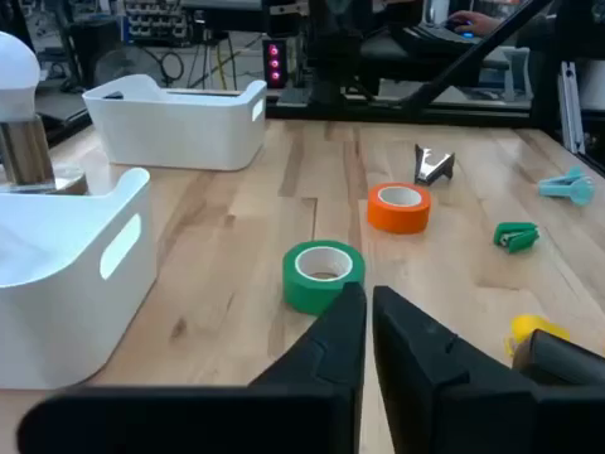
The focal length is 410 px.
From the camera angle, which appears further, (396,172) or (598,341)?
(396,172)

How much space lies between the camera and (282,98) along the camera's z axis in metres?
0.717

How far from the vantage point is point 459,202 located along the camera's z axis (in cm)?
43.8

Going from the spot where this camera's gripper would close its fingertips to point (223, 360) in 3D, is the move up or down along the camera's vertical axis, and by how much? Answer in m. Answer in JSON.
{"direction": "down", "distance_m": 0.062}

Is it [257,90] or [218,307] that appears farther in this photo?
[257,90]

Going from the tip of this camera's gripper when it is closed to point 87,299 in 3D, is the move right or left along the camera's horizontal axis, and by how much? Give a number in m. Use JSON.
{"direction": "left", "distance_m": 0.132}

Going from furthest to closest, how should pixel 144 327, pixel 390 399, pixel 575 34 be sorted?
pixel 575 34 → pixel 144 327 → pixel 390 399

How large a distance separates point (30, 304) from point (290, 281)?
149mm

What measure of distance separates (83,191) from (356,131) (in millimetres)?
383

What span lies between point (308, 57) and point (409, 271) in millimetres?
436

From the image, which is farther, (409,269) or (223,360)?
(409,269)

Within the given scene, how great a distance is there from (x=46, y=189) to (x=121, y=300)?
224mm

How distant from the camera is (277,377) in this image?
6.0 centimetres

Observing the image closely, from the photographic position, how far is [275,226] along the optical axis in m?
0.394

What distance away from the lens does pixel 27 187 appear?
0.421 metres

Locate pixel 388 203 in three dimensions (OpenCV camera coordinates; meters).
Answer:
(0.082, -0.022, 0.380)

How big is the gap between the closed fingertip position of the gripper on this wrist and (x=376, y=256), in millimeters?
247

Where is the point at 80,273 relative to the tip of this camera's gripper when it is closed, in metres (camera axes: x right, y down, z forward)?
(-0.130, 0.003, 0.106)

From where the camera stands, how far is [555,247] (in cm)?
36.2

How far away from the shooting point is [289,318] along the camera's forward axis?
287mm

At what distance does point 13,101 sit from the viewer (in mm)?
386

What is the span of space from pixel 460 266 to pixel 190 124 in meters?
0.327

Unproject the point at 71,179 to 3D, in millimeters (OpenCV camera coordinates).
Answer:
(-239, -49, 439)

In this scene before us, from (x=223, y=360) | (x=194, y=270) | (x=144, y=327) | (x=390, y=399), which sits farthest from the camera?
(x=194, y=270)

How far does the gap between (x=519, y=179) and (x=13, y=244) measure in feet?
1.732

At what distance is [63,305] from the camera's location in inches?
8.28

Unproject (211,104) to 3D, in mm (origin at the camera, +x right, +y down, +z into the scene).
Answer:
(-100, -135, 458)
